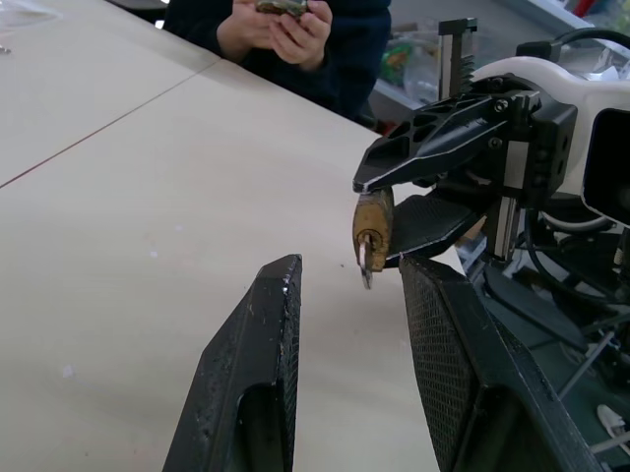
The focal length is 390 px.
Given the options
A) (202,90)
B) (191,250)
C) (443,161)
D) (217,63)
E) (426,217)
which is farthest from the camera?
(217,63)

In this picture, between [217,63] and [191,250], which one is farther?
[217,63]

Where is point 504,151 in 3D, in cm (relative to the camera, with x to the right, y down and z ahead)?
(7.5, -3.4, 15.3)

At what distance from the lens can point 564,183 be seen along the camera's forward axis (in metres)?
0.167

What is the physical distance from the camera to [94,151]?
304mm

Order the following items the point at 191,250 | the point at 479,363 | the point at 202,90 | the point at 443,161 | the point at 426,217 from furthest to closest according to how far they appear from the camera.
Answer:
the point at 202,90, the point at 191,250, the point at 426,217, the point at 443,161, the point at 479,363

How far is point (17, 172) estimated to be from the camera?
250 mm

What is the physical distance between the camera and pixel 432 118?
5.56 inches

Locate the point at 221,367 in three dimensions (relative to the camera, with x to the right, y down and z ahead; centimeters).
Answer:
(-1.5, 2.1, 6.2)

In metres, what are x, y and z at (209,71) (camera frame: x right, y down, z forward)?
(-0.162, -0.255, 0.586)

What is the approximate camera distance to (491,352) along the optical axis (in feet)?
0.201

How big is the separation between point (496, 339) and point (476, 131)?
9.8 cm

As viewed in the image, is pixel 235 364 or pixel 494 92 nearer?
pixel 235 364

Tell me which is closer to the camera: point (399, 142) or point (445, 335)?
point (445, 335)

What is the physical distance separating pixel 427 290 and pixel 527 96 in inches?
4.22

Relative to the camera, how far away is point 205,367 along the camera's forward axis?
0.064m

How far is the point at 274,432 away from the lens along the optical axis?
60 mm

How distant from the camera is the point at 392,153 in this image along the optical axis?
0.408ft

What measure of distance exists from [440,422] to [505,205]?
117 millimetres

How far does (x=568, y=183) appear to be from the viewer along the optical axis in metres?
0.166

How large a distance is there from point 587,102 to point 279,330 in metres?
0.160

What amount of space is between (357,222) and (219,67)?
600 mm

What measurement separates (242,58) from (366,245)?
26.46 inches
